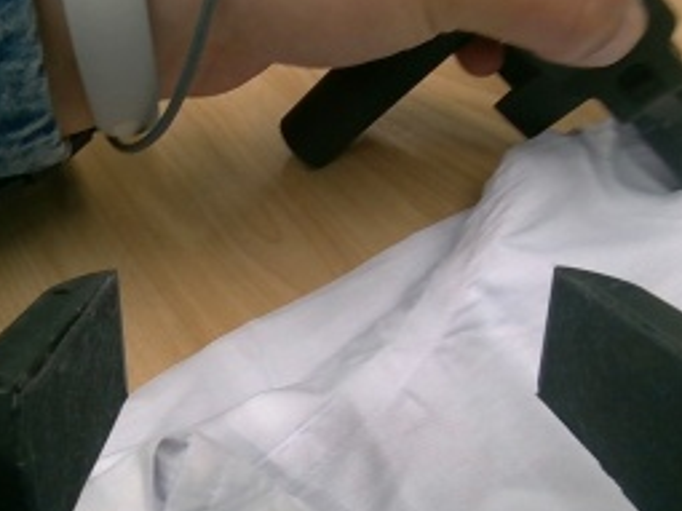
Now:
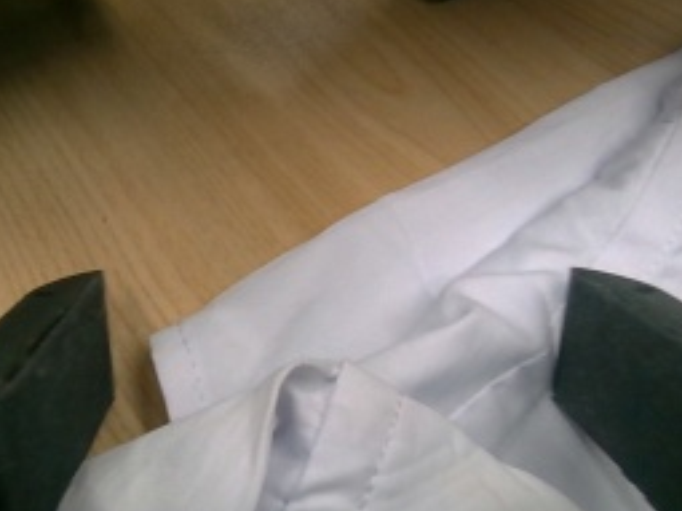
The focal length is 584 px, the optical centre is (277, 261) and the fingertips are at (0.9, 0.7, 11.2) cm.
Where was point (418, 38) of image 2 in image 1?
[297, 199]
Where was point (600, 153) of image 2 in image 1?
[407, 283]
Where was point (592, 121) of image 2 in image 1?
[407, 258]
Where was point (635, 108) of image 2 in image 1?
[435, 248]
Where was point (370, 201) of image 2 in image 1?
[241, 324]
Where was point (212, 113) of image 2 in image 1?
[146, 261]
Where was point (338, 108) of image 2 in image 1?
[232, 254]
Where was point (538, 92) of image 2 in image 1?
[377, 237]
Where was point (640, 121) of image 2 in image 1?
[436, 257]
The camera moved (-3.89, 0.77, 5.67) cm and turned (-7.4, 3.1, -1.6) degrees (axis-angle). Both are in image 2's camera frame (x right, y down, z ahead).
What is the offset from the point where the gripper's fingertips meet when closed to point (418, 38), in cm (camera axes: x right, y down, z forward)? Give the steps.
In image 1: (297, 199)
Lens distortion: small
With the camera's turn undone = (297, 199) rotated by (7.4, -3.1, 1.6) degrees = (268, 121)
Shift in x = 268 − 418 = -150 px
Pixels from centre = 268 − 277 = -9 px
Depth = (focal length × move right − pixels from centre × move ahead) / shift = (584 × (-3.89) − (-9) × 5.67) / (-150) = (-2271.76 − (-51.03)) / (-150) = -2220.73 / (-150) = 14.8 cm
Right of the camera = (x − centre x) × depth / focal length = (418 − 277) × 14.8 / 584 = 3.6 cm
Down from the camera = (y − centre y) × depth / focal length = (38 − 261) × 14.8 / 584 = -5.7 cm
Offset = (right, down, depth) − fingertips = (3.6, -5.7, 14.8) − (0.9, 0.7, 11.2) = (2.7, -6.4, 3.6) cm
Between the fingers? no
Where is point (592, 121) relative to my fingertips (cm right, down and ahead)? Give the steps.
In image 1: (407, 258)
Lens distortion: small
With the camera's turn undone = (407, 258) rotated by (7.4, -3.1, 1.6) degrees = (376, 186)
Shift in x = 376 − 592 = -216 px
Pixels from centre = 376 − 277 = 99 px
Depth = (focal length × move right − pixels from centre × move ahead) / shift = (584 × (-3.89) − 99 × 5.67) / (-216) = (-2271.76 − 561.33) / (-216) = -2833.09 / (-216) = 13.1 cm
Right of the camera = (x − centre x) × depth / focal length = (592 − 277) × 13.1 / 584 = 7.1 cm
Down from the camera = (y − centre y) × depth / focal length = (121 − 261) × 13.1 / 584 = -3.1 cm
Offset = (right, down, depth) − fingertips = (7.1, -3.1, 13.1) − (0.9, 0.7, 11.2) = (6.2, -3.8, 1.9) cm
Between the fingers? no
